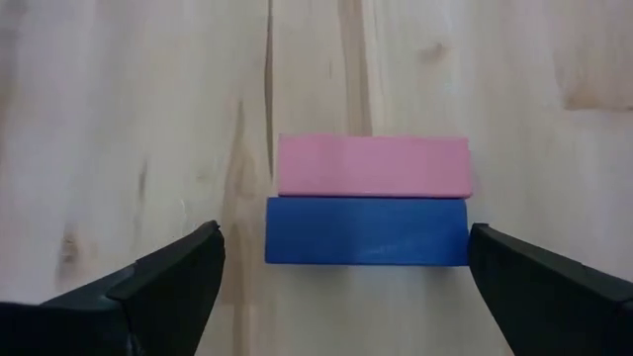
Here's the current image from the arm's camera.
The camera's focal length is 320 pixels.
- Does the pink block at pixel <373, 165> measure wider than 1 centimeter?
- yes
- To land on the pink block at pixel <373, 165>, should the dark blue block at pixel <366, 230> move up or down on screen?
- up
